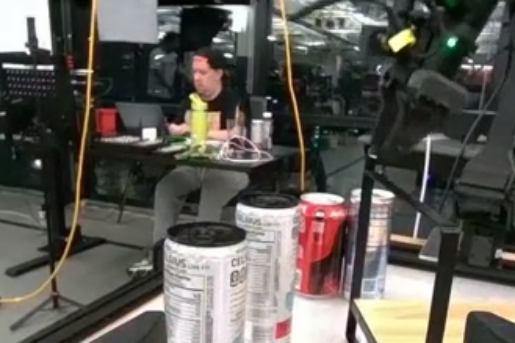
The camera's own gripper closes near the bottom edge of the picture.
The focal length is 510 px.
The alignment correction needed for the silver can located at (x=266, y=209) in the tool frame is 1.1 centimeters to the left and 6.6 centimeters down.
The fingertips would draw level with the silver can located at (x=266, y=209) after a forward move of 32.3 centimeters.
